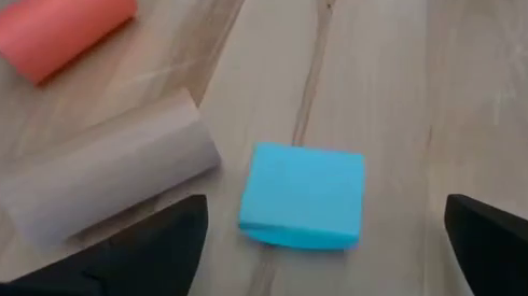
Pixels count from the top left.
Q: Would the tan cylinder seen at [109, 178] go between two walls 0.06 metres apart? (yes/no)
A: yes
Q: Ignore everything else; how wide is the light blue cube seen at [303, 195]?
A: 0.036 metres or so.
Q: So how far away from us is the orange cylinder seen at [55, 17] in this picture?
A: About 0.147 metres from the camera.
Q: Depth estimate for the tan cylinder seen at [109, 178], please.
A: Depth: 0.106 metres.
